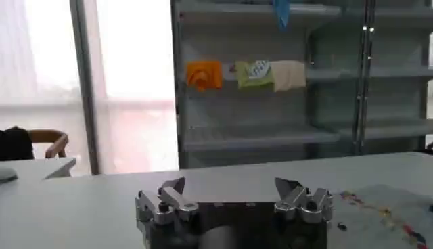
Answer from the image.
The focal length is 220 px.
How far into the scene is the spot at x=318, y=37, counting from the camera? Tell me briefly.
150 cm, roughly.
What's the camera depth reading for the spot at x=54, y=234? Tell me briefly.
Somewhere near 38 cm.
What depth does the camera see the shirt at x=392, y=202 at? Tell me briefly.
Around 44 cm.
Which object lies further away from the lens, the spot at x=386, y=168 or the spot at x=62, y=123? Answer in a sentence.
The spot at x=62, y=123 is the farther one.
What depth would a depth sensor at the camera report for the spot at x=412, y=126? Answer in a sentence.
It's 148 cm away.
Work out how far the spot at x=239, y=157 is from the camera's viewpoint. Tell me briefly.
160 cm.
depth of the spot at x=265, y=104
Tell me briefly.
160 cm, roughly.
